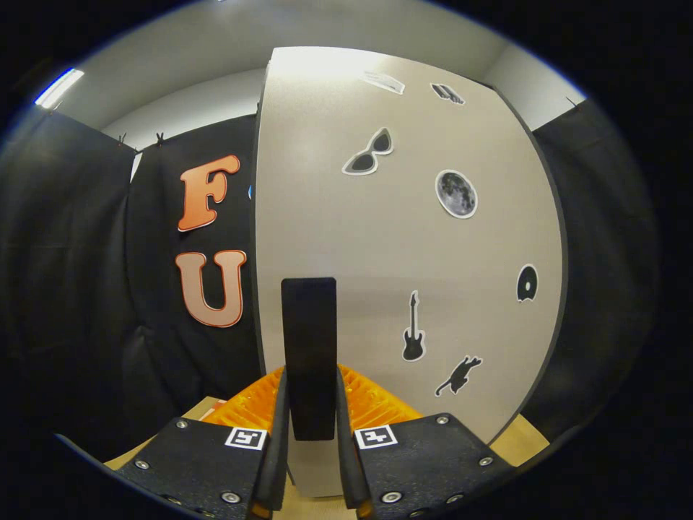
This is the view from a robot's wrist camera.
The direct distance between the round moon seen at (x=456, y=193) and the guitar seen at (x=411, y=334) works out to 143 mm.
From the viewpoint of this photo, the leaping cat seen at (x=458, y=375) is 183 mm away.
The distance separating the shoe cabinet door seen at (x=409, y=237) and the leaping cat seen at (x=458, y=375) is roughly 155 mm.
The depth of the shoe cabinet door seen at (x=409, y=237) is 181 mm.
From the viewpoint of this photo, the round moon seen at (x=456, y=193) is 188 mm away.
